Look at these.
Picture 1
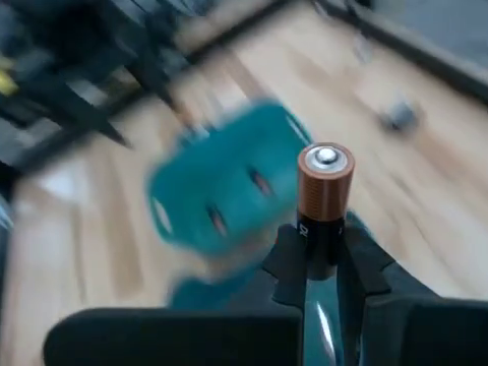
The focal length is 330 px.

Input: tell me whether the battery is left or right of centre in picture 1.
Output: right
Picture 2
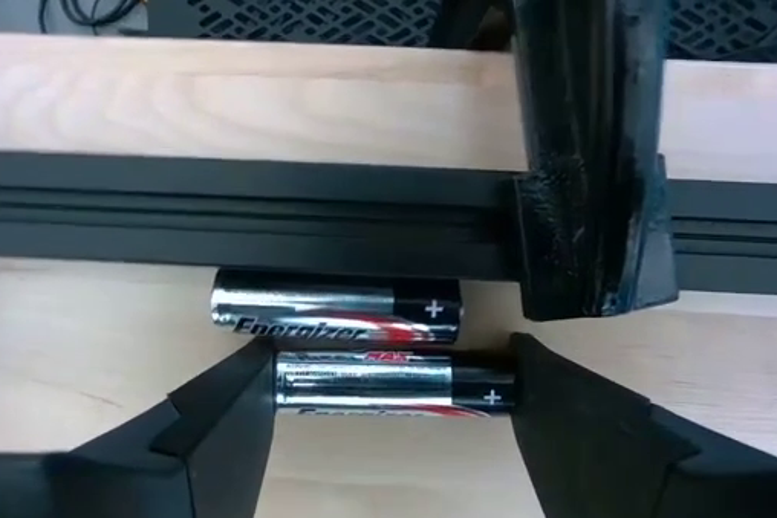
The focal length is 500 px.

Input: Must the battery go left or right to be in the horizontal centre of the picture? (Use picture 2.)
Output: right
